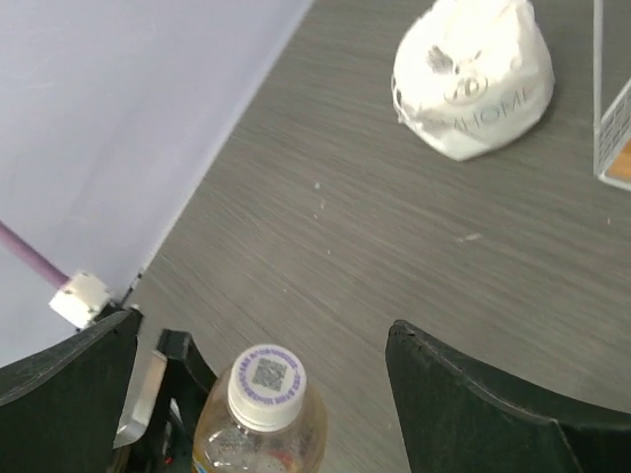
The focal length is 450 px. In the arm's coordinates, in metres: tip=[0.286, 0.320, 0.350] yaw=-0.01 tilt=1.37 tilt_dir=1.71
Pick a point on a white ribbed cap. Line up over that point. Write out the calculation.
White ribbed cap: at (265, 387)
Spot straight below the gripper: (481, 426)
Offset right in the image ≈ -0.015 m
Offset up in the image ≈ -0.014 m, after correcting for the viewing angle (in raw pixels, the point is above the landing spot)
Image right, in the arm's axes = (cos(yaw), sin(yaw)) = (cos(-0.01), sin(-0.01)) = (1.000, -0.010)
Image up, in the arm's axes = (-sin(yaw), cos(yaw)) = (0.010, 1.000)
Move = offset right * image right + offset up * image up = -0.015 * (1.000, -0.010) + (-0.014) * (0.010, 1.000) = (-0.015, -0.014) m
Target = tip + move = (0.286, 0.320) + (-0.015, -0.014) = (0.271, 0.306) m
Distance to move = sqrt((-0.015)^2 + (-0.014)^2) = 0.021 m
Already lined up (within 0.02 m)? 0.021 >= 0.02, so no
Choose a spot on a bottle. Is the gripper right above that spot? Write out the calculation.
Bottle: at (260, 451)
Spot straight below the gripper: (481, 426)
Offset right in the image ≈ -0.034 m
Offset up in the image ≈ -0.035 m
Image right, in the arm's axes = (cos(yaw), sin(yaw)) = (cos(-0.01), sin(-0.01)) = (1.000, -0.010)
Image up, in the arm's axes = (-sin(yaw), cos(yaw)) = (0.010, 1.000)
Move = offset right * image right + offset up * image up = -0.034 * (1.000, -0.010) + (-0.035) * (0.010, 1.000) = (-0.034, -0.035) m
Target = tip + move = (0.286, 0.320) + (-0.034, -0.035) = (0.252, 0.285) m
Distance to move = sqrt((-0.034)^2 + (-0.035)^2) = 0.049 m
Lined up (within 0.02 m)? 0.049 >= 0.02, so no
